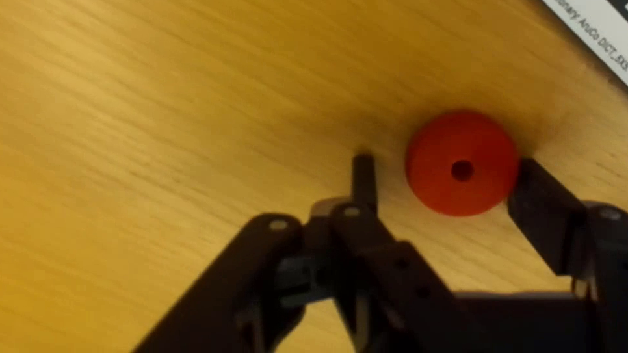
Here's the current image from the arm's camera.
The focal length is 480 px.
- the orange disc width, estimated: 1.4 inches
